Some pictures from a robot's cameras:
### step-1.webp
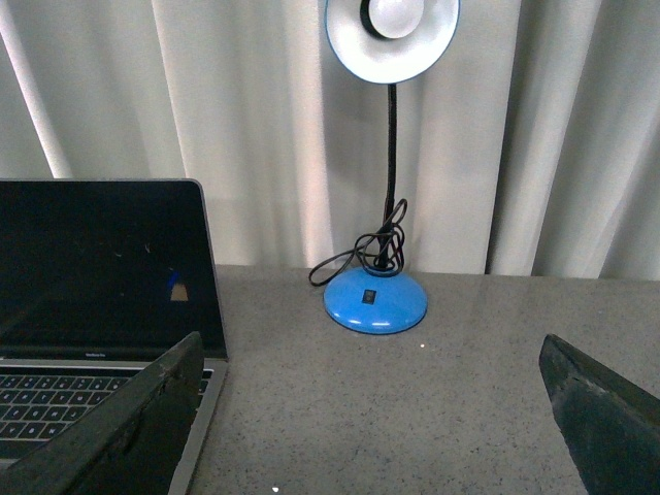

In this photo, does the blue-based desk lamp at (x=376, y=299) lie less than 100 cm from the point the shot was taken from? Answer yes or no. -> yes
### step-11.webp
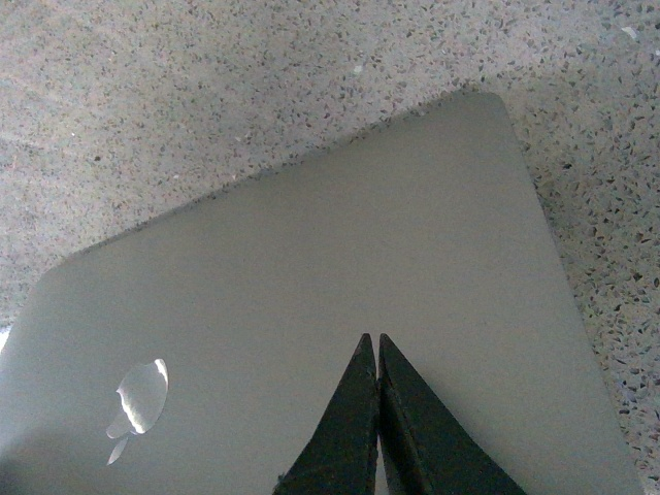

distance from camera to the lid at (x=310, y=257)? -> 19.1 cm
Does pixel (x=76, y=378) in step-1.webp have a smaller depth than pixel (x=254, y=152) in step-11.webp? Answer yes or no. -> no
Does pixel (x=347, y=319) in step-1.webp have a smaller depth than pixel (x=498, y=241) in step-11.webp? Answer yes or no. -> no
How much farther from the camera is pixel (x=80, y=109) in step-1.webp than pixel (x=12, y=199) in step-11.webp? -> 24.0 cm
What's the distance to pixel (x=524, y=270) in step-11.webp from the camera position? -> 15.3 cm
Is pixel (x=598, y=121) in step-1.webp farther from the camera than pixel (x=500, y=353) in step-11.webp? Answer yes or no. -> yes
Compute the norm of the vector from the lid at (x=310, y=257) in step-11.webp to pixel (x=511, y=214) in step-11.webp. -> 8.8 cm
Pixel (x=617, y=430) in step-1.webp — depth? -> 7.5 cm
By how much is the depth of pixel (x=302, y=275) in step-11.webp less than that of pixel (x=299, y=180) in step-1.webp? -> 38.9 cm
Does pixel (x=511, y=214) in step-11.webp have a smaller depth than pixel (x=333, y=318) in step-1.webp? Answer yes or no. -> yes
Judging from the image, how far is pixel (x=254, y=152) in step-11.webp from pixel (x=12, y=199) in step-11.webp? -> 22.4 cm
